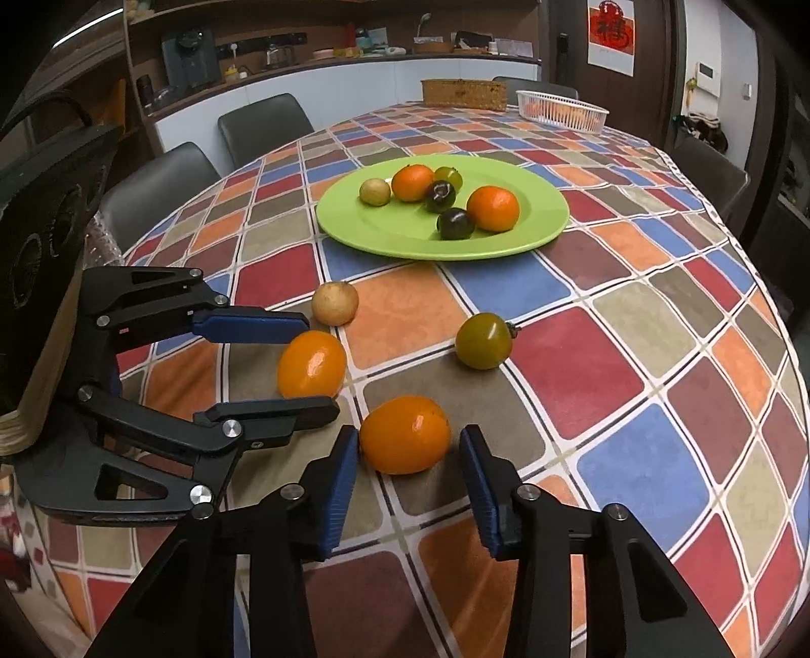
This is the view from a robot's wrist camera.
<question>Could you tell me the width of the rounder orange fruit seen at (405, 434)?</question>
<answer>0.035 metres</answer>
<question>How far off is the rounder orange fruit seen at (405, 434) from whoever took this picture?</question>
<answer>0.108 metres</answer>
